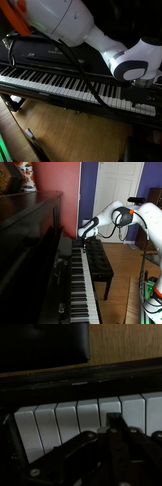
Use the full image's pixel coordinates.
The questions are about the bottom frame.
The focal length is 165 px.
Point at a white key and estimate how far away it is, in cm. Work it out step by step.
Pixel: (109, 407)
Endpoints: (99, 412), (120, 410)
Size in the image = √((120 − 99)² + (412 − 410)²) = 21 px
Actual size ≈ 2.2 cm
Distance from the camera = focal length × actual size ÷ size in the image = 165 × 2.2 ÷ 21 = 17.3 cm
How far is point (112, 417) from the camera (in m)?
0.154
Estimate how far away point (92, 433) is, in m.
0.121
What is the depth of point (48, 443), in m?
0.188
